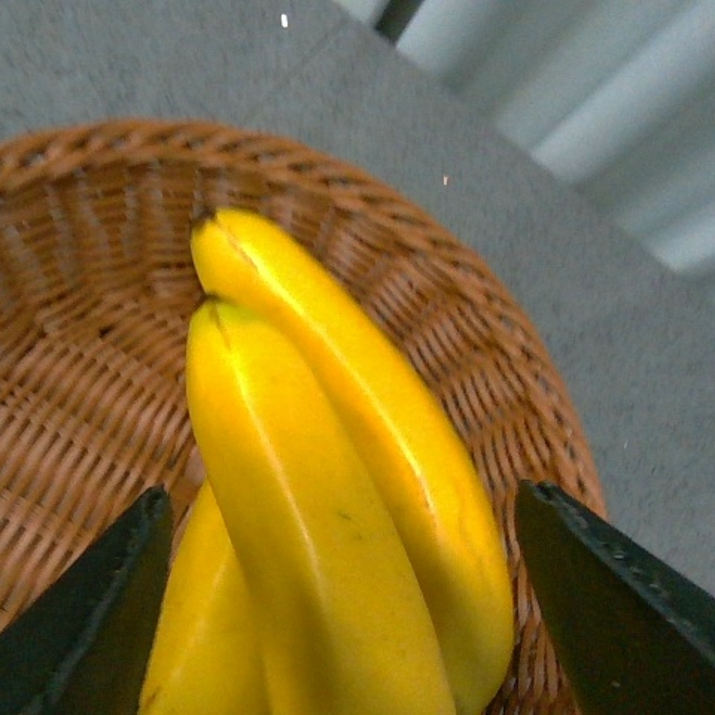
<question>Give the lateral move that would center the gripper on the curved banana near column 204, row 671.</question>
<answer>left 26 millimetres</answer>
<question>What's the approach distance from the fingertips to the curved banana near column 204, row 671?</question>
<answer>15 millimetres</answer>
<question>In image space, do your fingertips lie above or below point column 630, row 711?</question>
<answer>above</answer>
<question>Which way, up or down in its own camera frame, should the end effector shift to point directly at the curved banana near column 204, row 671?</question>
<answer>down</answer>
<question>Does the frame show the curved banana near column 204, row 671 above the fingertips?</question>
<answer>no</answer>
